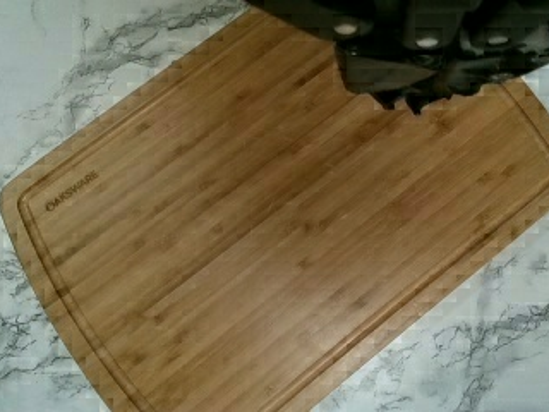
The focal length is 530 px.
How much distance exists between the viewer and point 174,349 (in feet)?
1.373

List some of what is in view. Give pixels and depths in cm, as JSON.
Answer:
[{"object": "cutting board", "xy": [295, 224], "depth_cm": 42.7}]

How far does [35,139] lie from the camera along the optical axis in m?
0.481

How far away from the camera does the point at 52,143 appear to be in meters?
0.479

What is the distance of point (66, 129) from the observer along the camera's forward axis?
1.579 ft

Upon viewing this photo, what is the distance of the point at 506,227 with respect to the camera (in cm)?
41.5

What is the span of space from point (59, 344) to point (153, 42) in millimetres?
274

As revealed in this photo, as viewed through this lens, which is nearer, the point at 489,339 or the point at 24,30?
the point at 489,339

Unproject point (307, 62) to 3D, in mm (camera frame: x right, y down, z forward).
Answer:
(29, -124, 455)

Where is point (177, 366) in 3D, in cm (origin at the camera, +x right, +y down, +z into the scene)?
(-7.4, 12.4, 41.6)

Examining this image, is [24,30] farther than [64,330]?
Yes

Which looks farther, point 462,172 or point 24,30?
point 24,30

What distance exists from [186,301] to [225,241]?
2.21 inches

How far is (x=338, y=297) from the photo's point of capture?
16.26 inches

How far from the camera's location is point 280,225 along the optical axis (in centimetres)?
42.8

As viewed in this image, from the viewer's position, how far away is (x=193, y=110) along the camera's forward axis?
456 millimetres

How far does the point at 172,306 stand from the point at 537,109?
0.339 m

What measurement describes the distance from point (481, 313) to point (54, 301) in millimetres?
342
